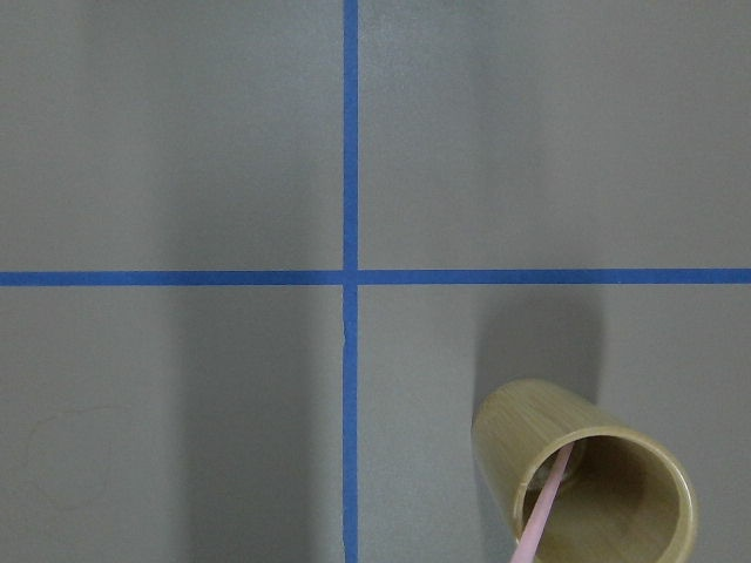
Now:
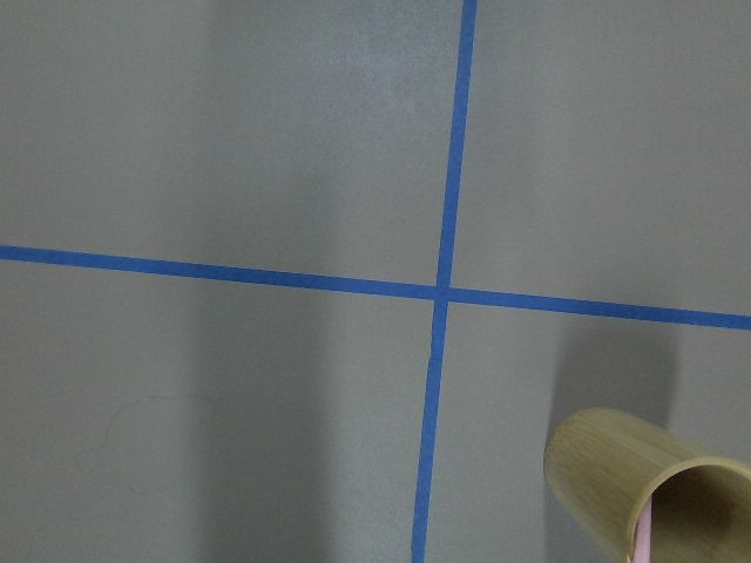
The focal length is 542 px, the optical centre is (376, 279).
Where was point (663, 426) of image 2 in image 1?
[589, 394]
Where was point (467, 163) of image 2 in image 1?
[363, 138]
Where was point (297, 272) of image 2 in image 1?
[199, 269]
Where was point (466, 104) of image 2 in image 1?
[356, 76]
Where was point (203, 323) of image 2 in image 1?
[110, 330]
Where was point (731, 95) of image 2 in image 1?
[638, 34]
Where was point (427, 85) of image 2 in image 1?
[314, 60]
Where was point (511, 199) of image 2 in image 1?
[412, 171]
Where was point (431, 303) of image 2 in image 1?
[339, 288]
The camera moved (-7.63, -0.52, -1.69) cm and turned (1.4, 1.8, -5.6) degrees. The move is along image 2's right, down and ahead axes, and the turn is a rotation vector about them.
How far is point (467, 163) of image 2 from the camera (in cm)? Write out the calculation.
Same point in image 1: (363, 138)
Lens distortion: small
Corrected for the turn = (363, 138) rotated by (-1.4, -1.8, 5.6) degrees = (359, 151)
Shift in x = 359 - 467 = -108 px
Pixels from centre = 359 - 376 = -17 px
Depth = (focal length * move right - pixels from centre * move ahead) / shift = (542 * (-7.63) - (-17) * (-1.69)) / (-108) = (-4135.46 - 28.73) / (-108) = -4164.19 / (-108) = 38.6 cm
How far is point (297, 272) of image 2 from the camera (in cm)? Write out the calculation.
Same point in image 1: (199, 269)
Lens distortion: small
Corrected for the turn = (199, 269) rotated by (-1.4, -1.8, 5.6) degrees = (181, 264)
Shift in x = 181 - 297 = -116 px
Pixels from centre = 181 - 376 = -195 px
Depth = (focal length * move right - pixels from centre * move ahead) / shift = (542 * (-7.63) - (-195) * (-1.69)) / (-116) = (-4135.46 - 329.55) / (-116) = -4465.01 / (-116) = 38.5 cm
